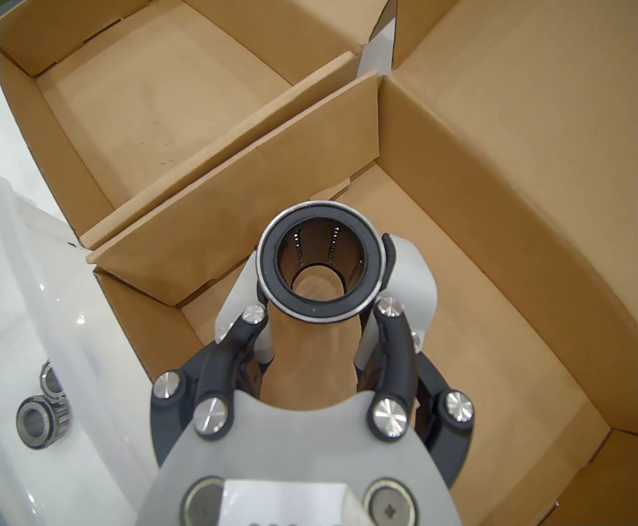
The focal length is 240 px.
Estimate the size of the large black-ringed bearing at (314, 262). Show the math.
True size: about 5.0 cm
Opposite edges: (256, 262), (385, 262)
Size in pixels = 385 - 256 = 129 px
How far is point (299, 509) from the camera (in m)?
0.041
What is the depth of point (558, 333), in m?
0.142
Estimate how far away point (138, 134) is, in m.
0.215
